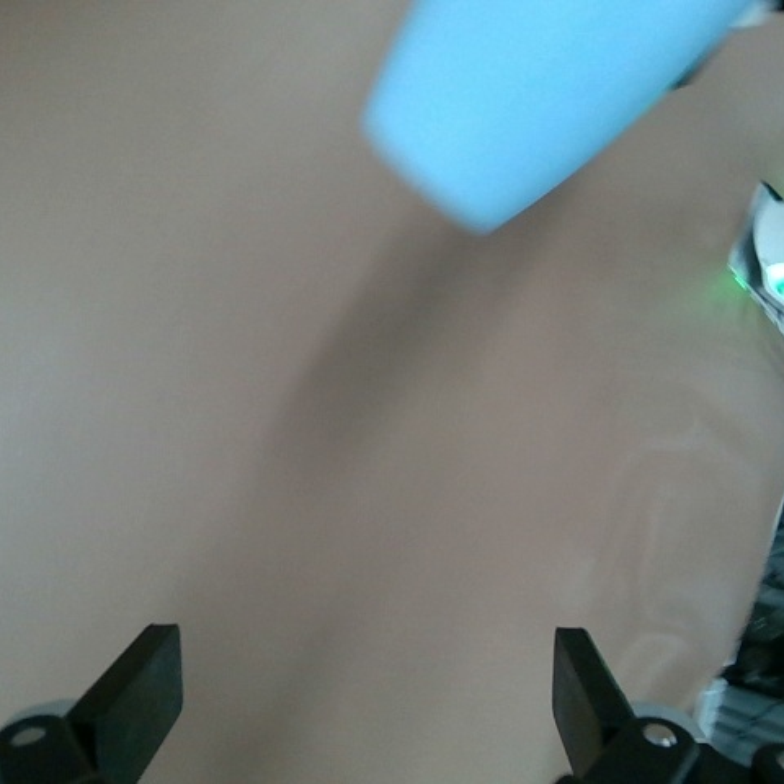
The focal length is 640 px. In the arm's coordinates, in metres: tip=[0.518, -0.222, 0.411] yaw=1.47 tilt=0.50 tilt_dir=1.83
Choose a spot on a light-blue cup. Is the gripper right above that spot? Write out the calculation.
Light-blue cup: at (500, 93)
Spot straight below the gripper: (176, 514)
Error right in the image ~ 0.028 m
Error up in the image ~ 0.142 m
Image right, in the arm's axes = (cos(yaw), sin(yaw)) = (cos(1.47), sin(1.47)) = (0.101, 0.995)
Image up, in the arm's axes = (-sin(yaw), cos(yaw)) = (-0.995, 0.101)
Move = error right * image right + error up * image up = 0.028 * (0.101, 0.995) + 0.142 * (-0.995, 0.101) = (-0.138, 0.042) m
Goal = tip + move = (0.518, -0.222) + (-0.138, 0.042) = (0.380, -0.180) m
Distance to move = sqrt((-0.138)**2 + 0.042**2) = 0.144 m
Lined up (within 0.02 m)? 0.144 >= 0.02, so no
